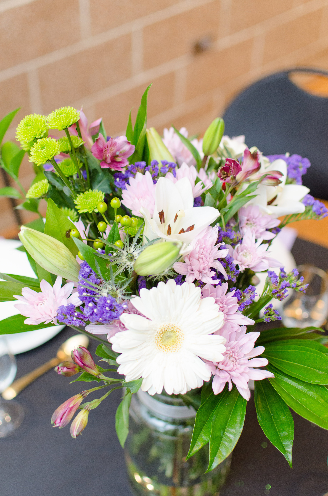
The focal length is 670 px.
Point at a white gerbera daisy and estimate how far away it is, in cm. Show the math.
Position in the image: (170, 339)
Endpoints: (141, 388), (200, 290)
Size in pixels = √((200 - 141)² + (388 - 290)²) = 114 px
Physical size ≈ 9.9 cm
Depth = focal length · physical size / size in pixels = 670 · 9.9 / 114 = 58.2 cm
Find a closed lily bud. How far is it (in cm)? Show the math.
Position in the image: (50, 253)
Endpoints: (20, 229), (78, 279)
Size in pixels = √((78 - 20)² + (279 - 229)²) = 77 px
Physical size ≈ 6.9 cm
Depth = focal length · physical size / size in pixels = 670 · 6.9 / 77 = 60.0 cm
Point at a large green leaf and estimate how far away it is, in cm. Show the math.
Position in the image: (274, 417)
Endpoints: (260, 381), (292, 466)
Size in pixels = √((292 - 260)² + (466 - 381)²) = 91 px
Physical size ≈ 8.5 cm
Depth = focal length · physical size / size in pixels = 670 · 8.5 / 91 = 62.6 cm
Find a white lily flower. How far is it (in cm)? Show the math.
Position in the image: (176, 214)
Endpoints: (141, 213), (219, 213)
Size in pixels = 219 - 141 = 78 px
Physical size ≈ 7.3 cm
Depth = focal length · physical size / size in pixels = 670 · 7.3 / 78 = 62.7 cm
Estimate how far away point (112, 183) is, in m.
0.702
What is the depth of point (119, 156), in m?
0.671
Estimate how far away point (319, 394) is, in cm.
63.1
